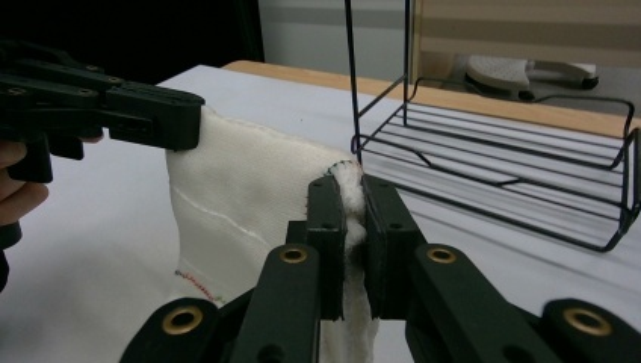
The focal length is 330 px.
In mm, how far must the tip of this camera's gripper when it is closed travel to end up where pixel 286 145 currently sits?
39

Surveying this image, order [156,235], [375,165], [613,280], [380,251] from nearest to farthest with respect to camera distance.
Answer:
[380,251]
[613,280]
[156,235]
[375,165]

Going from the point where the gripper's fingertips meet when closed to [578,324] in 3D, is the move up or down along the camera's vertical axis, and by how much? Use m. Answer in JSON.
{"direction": "down", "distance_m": 0.016}

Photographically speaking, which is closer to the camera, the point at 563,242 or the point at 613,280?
the point at 613,280

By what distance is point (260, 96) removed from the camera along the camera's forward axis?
0.518 m

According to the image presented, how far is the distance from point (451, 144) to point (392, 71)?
4.123 feet

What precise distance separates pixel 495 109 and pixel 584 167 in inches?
6.04

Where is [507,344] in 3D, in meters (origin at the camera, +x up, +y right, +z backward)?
(-0.023, 0.027, -0.047)

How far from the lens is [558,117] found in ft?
1.292

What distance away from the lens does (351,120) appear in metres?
0.418

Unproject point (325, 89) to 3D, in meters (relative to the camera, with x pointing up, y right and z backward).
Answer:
(0.140, 0.009, -0.504)

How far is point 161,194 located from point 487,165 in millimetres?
331

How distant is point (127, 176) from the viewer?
381 millimetres

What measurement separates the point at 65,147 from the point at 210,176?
86mm

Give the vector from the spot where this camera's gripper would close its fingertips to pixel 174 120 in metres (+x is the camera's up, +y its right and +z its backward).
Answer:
(0.035, -0.076, -0.040)

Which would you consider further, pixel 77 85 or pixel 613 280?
pixel 613 280

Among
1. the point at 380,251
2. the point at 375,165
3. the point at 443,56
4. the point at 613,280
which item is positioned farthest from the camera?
the point at 443,56

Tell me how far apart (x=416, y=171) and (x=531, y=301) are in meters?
0.150

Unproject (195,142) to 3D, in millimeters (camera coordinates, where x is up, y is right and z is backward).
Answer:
(19, -62, -164)

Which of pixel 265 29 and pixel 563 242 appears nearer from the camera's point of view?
pixel 563 242

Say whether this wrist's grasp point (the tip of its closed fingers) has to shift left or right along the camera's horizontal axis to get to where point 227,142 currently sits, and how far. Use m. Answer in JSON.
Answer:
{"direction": "left", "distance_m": 0.053}

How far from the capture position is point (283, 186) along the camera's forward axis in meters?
0.136

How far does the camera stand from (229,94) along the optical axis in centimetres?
53.7

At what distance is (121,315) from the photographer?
235 mm

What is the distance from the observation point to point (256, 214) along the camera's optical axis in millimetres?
151

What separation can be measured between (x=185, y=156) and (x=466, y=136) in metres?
0.293

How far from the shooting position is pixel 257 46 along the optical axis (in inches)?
63.04
